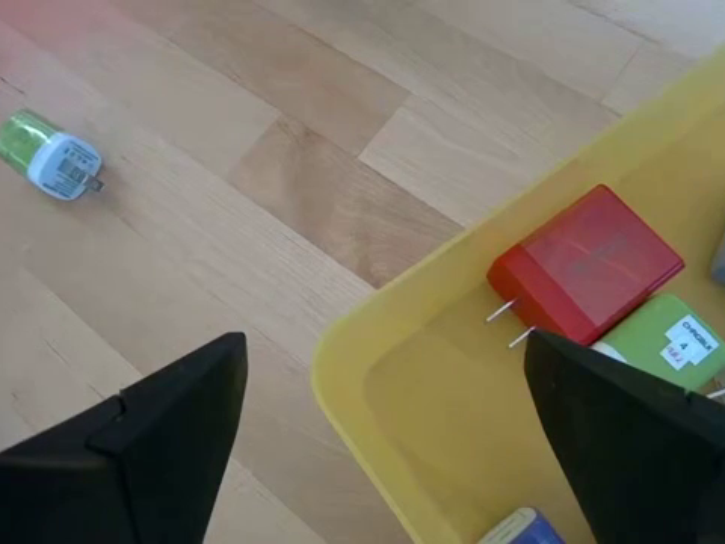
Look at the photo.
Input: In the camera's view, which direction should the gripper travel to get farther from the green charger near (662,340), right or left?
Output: left
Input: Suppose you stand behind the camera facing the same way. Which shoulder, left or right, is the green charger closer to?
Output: right
